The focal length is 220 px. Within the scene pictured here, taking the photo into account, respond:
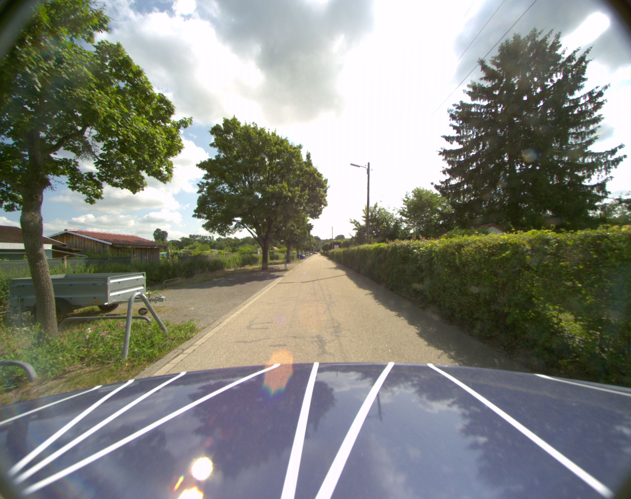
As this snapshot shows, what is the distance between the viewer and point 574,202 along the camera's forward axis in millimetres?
13184

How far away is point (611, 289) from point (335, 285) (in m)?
8.47

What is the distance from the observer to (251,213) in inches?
525

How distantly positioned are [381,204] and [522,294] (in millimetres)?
19680

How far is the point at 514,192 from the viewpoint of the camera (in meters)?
16.7

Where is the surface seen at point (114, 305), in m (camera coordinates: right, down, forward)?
(-4.75, 1.26, 5.20)

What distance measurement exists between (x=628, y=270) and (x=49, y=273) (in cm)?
1364

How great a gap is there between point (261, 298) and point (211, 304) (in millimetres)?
1662

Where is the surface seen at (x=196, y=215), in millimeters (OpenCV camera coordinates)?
(-9071, -2738, 16665)

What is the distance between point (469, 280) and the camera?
3.83 meters

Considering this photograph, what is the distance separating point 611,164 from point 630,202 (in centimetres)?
255

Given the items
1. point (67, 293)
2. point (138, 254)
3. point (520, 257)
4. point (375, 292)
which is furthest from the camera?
point (138, 254)

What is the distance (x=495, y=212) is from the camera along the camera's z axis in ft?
54.6

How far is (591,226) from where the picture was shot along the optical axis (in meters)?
12.6

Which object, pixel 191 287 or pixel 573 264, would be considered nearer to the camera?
pixel 573 264

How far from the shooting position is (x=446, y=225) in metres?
17.2

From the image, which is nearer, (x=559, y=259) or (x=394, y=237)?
(x=559, y=259)

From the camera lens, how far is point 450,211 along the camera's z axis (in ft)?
67.8

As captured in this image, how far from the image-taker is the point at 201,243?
55.4 meters

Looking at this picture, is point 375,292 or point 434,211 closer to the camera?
point 375,292

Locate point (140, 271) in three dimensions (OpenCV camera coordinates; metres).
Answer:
(-8.84, 0.99, 11.14)

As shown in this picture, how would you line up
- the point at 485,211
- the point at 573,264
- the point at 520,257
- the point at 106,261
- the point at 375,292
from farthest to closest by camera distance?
the point at 485,211, the point at 106,261, the point at 375,292, the point at 520,257, the point at 573,264

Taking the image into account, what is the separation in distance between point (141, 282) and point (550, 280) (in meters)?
8.20
